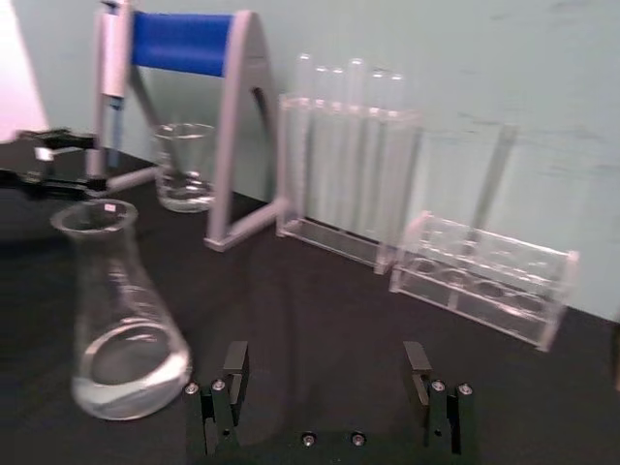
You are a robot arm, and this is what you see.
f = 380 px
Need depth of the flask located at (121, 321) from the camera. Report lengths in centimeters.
25.8 cm.

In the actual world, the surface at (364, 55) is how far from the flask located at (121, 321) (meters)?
0.375 m.

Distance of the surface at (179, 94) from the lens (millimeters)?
652 mm.

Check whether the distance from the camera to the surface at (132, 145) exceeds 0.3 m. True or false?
True.

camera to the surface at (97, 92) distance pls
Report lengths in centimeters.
55.5 cm.

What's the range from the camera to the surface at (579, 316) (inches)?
15.6 in.

